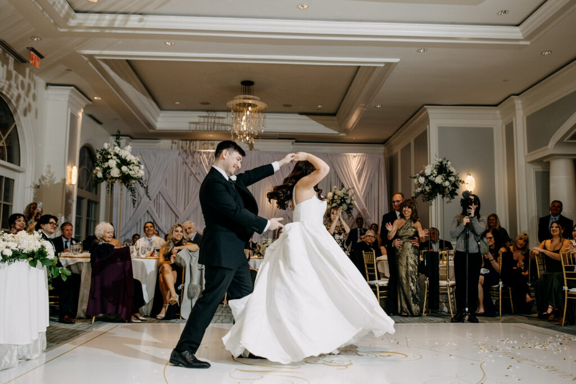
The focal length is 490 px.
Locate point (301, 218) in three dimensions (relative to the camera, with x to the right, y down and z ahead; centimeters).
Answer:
(11, 22, 396)

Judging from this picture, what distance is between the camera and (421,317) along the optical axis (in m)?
6.63

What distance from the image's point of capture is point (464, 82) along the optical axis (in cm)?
823

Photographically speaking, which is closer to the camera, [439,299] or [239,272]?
[239,272]

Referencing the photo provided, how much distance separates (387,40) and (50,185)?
6.23 meters

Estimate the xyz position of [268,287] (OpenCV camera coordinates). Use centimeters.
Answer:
(-15, 72, 366)

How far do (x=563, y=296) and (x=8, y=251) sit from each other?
6.28 metres

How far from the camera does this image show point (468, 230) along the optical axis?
240 inches

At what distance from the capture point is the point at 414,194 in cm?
787

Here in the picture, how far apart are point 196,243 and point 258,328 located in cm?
451

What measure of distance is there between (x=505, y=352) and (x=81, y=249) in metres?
5.84

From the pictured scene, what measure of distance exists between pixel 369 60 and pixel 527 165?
12.0 feet

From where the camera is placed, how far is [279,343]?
11.3ft

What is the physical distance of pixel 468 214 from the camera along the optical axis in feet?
19.8

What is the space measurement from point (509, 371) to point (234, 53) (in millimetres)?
5520

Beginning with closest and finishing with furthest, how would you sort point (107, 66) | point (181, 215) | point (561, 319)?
point (561, 319), point (107, 66), point (181, 215)

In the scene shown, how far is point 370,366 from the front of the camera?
351 centimetres

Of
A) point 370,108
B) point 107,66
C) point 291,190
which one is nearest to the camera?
point 291,190

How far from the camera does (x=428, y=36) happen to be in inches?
254

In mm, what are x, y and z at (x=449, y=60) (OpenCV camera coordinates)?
(2412, -1963, 7270)

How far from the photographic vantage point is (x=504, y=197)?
9375mm

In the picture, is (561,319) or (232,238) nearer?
(232,238)

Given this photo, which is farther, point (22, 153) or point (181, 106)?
point (181, 106)
